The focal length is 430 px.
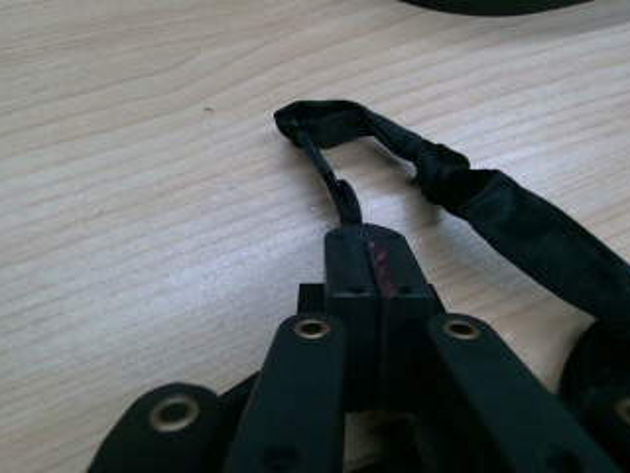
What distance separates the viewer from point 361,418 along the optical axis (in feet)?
0.277

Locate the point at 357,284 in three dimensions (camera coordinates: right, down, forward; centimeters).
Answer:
(0.8, 0.9, 7.9)

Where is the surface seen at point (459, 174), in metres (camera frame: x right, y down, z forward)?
(0.033, -0.014, 0.097)

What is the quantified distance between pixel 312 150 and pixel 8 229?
8.9 cm

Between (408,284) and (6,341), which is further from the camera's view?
(6,341)

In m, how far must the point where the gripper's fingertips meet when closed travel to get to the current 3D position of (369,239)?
0.021

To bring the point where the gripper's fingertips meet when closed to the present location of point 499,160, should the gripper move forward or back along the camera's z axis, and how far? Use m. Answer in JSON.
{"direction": "forward", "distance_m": 0.019}

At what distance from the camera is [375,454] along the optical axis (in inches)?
3.24

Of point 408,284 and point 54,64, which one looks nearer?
point 408,284

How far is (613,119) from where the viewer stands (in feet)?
0.457

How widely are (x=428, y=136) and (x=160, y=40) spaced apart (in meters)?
0.101

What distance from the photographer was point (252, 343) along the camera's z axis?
10.8 cm

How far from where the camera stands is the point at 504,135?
0.136 metres

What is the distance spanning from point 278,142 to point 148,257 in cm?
5.2

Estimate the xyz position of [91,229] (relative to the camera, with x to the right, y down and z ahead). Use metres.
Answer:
(-0.063, -0.002, 0.121)

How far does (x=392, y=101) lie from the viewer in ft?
0.465

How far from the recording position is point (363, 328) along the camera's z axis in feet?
0.254

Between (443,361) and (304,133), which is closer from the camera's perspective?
(443,361)

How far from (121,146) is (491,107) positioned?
12.0 cm

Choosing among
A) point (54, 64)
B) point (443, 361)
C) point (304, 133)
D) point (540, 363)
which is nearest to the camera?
point (443, 361)

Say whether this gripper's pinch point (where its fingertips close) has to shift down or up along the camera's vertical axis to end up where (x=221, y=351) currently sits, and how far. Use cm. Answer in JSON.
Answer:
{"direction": "down", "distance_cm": 2.1}

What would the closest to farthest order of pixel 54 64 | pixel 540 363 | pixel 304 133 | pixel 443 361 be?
pixel 443 361 → pixel 540 363 → pixel 304 133 → pixel 54 64

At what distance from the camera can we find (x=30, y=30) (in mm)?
155

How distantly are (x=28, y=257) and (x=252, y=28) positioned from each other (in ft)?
0.349

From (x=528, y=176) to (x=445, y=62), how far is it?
0.168 ft

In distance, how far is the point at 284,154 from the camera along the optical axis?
13.2 centimetres

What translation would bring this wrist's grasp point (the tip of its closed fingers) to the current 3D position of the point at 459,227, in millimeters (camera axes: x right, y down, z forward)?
(30, -10, 7)
